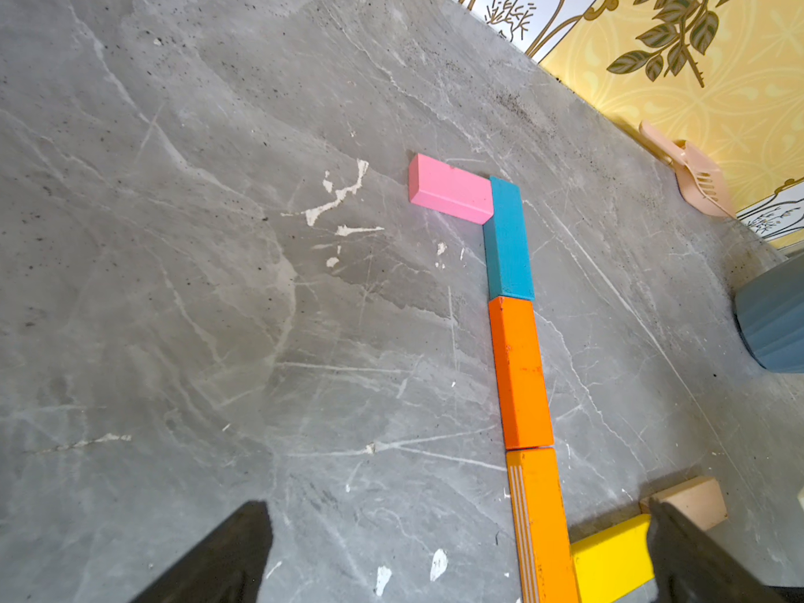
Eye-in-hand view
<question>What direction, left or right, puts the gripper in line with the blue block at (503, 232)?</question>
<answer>Right.</answer>
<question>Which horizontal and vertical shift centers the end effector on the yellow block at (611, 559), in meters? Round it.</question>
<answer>0.10 m to the right, 0.15 m down.</answer>
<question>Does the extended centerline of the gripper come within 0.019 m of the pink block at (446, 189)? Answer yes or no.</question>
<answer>No.</answer>
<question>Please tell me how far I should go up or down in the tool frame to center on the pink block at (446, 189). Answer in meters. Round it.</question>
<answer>0.04 m up.</answer>
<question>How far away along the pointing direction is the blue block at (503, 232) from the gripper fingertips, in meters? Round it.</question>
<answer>Around 0.21 m.</answer>
